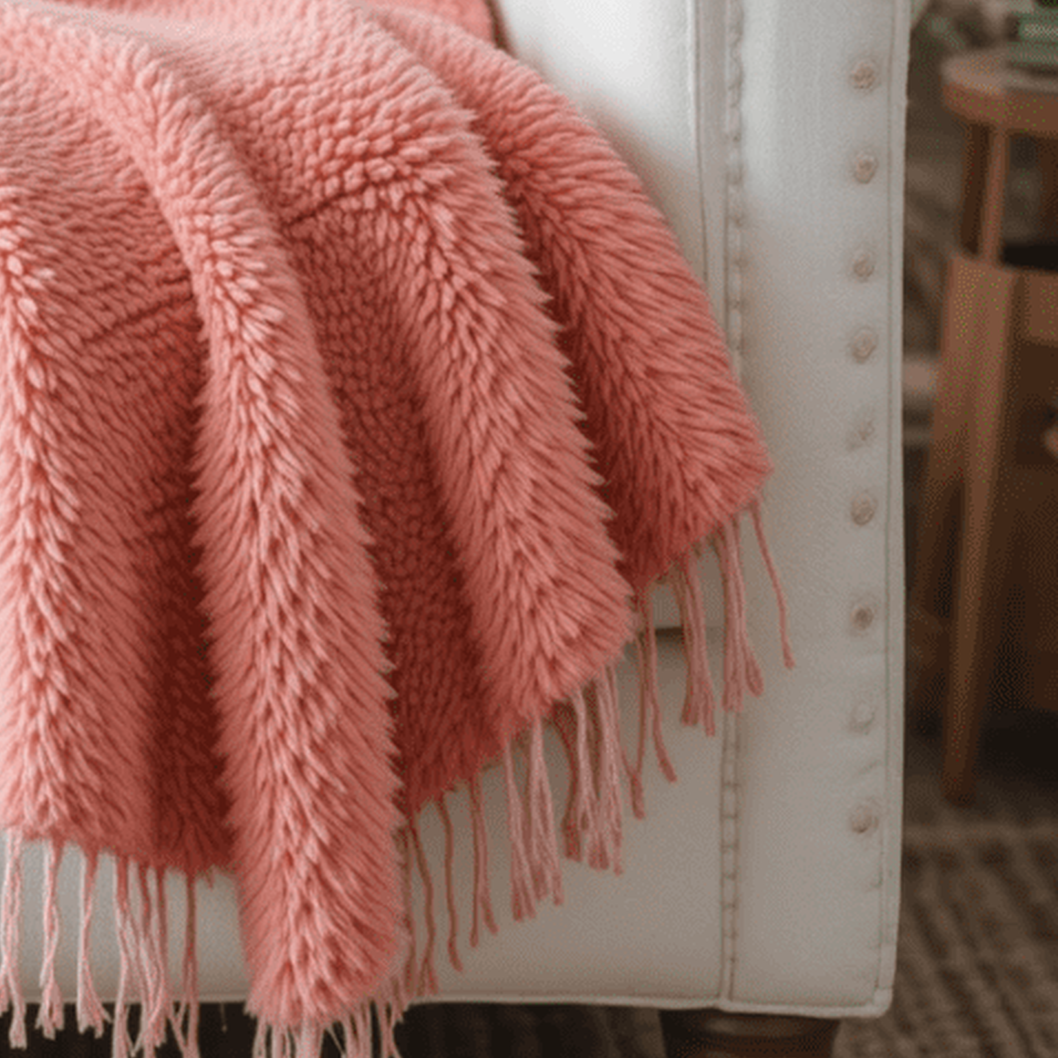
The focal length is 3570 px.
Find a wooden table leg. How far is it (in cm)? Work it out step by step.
Pixel: (981, 525)
Opposite edges: (961, 802), (997, 266)
Apparent span = sqrt((997 - 961)^2 + (802 - 266)^2) = 537 px
Real span ≈ 29.1 cm
Depth = focal length * real span / apparent span = 3570 * 29.1 / 537 = 193.5 cm
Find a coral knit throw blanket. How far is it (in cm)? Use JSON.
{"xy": [151, 67], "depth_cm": 150.8}
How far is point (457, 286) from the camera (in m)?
1.462
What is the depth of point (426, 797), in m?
1.478
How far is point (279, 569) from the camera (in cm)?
141.8
